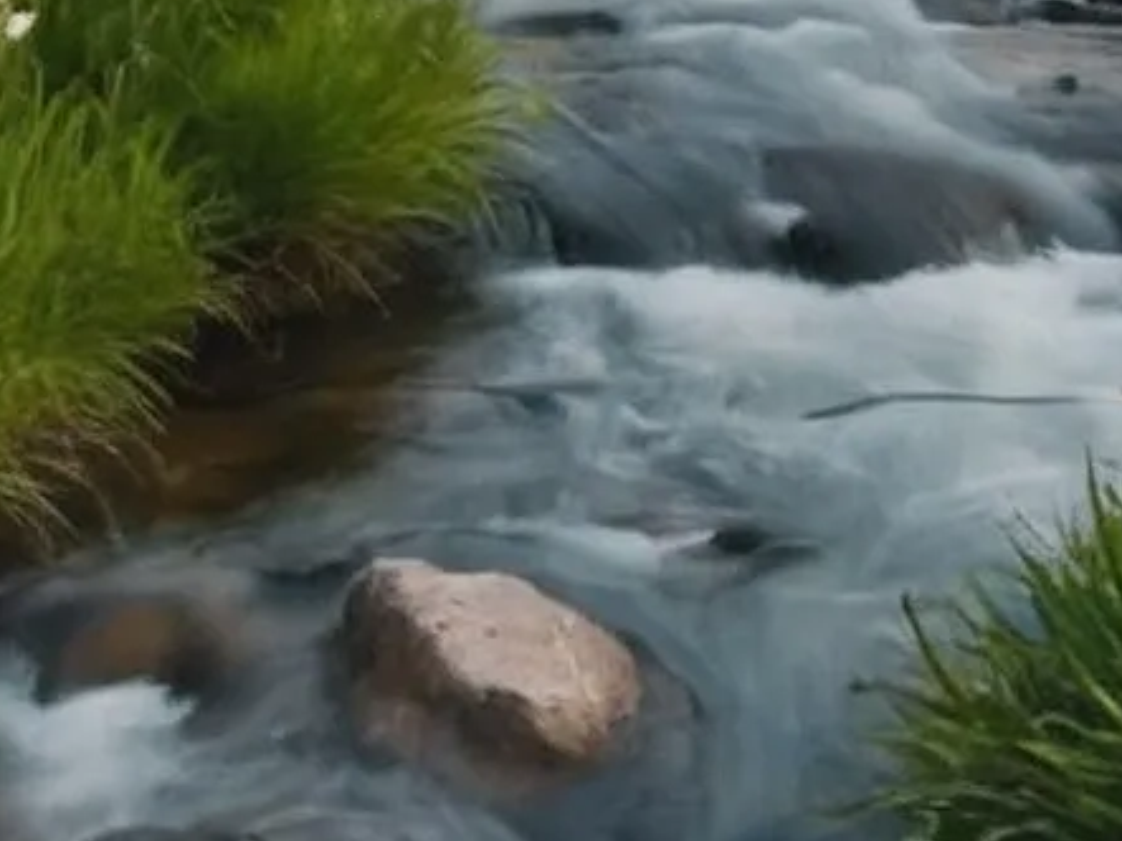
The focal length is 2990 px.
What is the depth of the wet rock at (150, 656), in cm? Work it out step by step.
Edge pixels: (57, 639), (254, 654)
Real size ≈ 34.8 cm
Size in the image = √((254 − 57)² + (654 − 639)²) = 198 px
Depth = focal length × real size / size in the image = 2990 × 34.8 / 198 = 525.5 cm
